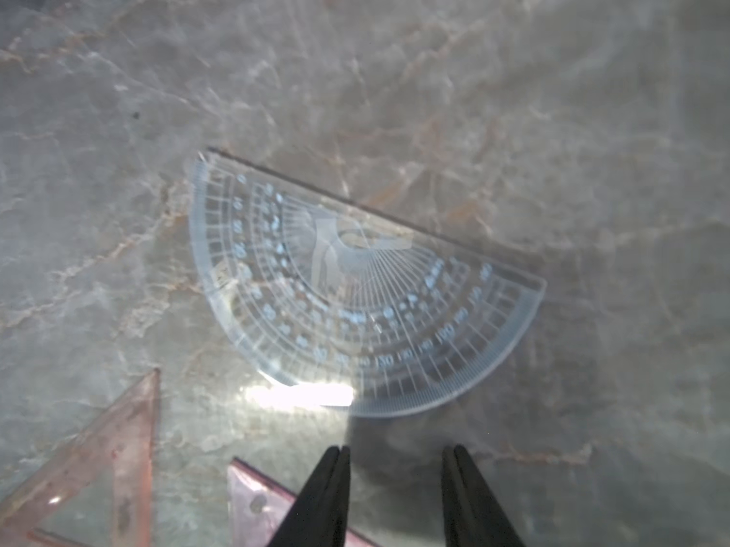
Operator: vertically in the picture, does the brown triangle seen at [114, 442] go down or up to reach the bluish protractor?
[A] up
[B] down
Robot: A
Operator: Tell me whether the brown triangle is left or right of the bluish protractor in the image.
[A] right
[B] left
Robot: B
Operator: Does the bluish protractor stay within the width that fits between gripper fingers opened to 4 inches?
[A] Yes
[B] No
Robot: A
